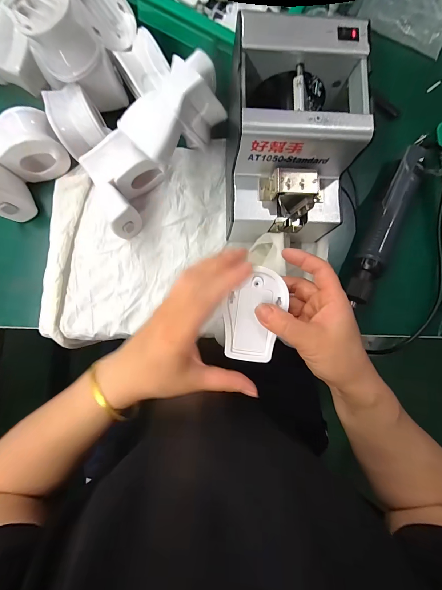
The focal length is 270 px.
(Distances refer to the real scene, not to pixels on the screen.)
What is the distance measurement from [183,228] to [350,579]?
0.466m

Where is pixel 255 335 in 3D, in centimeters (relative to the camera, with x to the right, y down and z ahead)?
(3.3, 3.9, 26.0)

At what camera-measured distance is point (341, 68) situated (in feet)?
0.911

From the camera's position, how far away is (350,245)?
15.41 inches

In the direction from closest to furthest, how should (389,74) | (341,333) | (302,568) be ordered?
(341,333) → (302,568) → (389,74)

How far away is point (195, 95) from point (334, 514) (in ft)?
1.710

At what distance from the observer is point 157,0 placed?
1.063 feet

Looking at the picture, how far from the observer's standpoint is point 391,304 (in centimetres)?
40.5

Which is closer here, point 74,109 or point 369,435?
point 369,435

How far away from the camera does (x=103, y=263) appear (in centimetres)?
36.3

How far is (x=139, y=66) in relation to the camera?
332 millimetres

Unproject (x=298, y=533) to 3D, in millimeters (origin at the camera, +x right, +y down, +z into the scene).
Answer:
(97, 297, 336)

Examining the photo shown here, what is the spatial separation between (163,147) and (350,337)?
10.77 inches

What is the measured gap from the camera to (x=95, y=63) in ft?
1.039

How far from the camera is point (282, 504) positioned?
0.354m

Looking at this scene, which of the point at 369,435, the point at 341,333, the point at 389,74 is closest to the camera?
the point at 341,333

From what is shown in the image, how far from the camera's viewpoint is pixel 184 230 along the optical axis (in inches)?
14.75

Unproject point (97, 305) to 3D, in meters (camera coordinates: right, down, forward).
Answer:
(-0.162, 0.014, 0.355)

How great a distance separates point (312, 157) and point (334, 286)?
5.25 inches

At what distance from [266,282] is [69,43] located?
1.106ft

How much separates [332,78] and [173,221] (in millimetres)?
240

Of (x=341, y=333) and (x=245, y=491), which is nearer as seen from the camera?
(x=341, y=333)

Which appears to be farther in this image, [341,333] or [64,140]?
[64,140]
